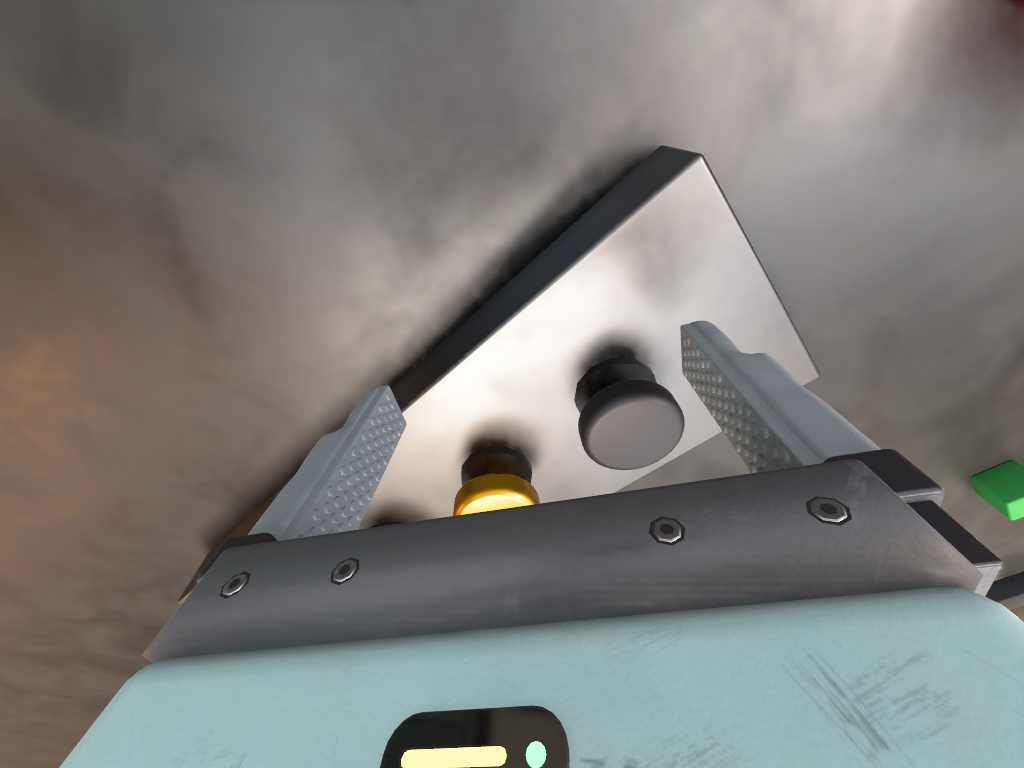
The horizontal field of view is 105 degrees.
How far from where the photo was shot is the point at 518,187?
0.18m

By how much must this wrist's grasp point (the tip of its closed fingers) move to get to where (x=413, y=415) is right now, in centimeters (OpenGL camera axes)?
(-5.6, -1.8, -4.4)

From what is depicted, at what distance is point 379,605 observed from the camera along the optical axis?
57 millimetres

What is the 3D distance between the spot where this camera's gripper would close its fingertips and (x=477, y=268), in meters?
0.07

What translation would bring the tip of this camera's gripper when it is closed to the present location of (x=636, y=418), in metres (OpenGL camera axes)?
(0.043, -0.016, -0.008)

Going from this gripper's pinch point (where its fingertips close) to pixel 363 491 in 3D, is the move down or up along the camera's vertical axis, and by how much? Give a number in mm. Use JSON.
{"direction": "down", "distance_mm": 36}

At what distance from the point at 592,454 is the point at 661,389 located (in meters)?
0.04

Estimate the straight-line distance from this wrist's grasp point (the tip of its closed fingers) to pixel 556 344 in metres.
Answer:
0.03

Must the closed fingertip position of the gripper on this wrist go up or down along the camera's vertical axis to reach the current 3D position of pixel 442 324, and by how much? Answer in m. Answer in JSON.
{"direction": "up", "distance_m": 0.030}

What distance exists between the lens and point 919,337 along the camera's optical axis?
23.1 cm

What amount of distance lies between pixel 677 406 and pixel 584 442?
0.133ft

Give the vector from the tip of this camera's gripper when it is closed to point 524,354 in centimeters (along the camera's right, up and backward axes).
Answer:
(-0.2, 1.1, -2.6)

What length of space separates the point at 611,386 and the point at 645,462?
40 millimetres

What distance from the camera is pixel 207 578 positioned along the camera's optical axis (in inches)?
2.76

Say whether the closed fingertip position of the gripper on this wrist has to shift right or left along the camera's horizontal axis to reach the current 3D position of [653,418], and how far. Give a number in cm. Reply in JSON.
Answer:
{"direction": "right", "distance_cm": 5.0}

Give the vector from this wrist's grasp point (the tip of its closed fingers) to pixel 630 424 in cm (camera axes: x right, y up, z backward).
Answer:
(4.1, -1.9, -0.9)

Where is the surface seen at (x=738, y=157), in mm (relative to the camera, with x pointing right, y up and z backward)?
(99, 99, -173)

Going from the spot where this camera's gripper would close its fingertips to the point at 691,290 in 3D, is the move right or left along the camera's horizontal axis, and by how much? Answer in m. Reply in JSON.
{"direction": "right", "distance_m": 0.067}

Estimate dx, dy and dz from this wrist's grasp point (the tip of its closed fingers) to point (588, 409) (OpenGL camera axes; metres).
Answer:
(0.025, -0.013, -0.013)

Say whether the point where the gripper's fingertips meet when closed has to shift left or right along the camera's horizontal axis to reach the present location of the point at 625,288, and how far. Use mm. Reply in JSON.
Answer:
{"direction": "right", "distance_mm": 39}
